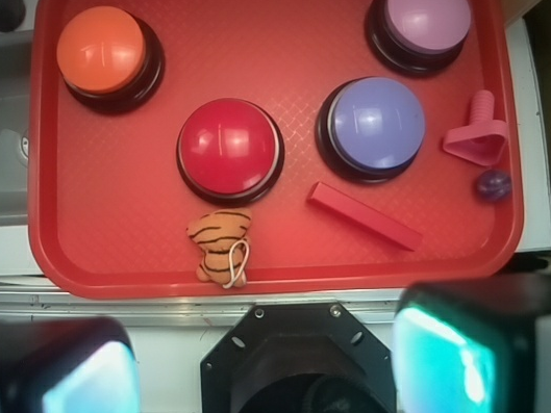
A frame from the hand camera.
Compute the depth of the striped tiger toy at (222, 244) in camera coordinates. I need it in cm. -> 25.2 centimetres.
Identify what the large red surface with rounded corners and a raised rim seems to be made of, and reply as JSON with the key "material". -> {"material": "plastic"}
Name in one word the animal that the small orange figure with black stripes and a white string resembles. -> tiger
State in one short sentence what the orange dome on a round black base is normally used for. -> It is normally pressed by hand to trigger something, such as a sound or a light.
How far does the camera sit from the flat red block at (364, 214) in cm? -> 26.6 centimetres.
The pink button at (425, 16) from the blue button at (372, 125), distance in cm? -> 10.0 centimetres.
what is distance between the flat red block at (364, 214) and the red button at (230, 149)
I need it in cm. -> 11.3 centimetres.
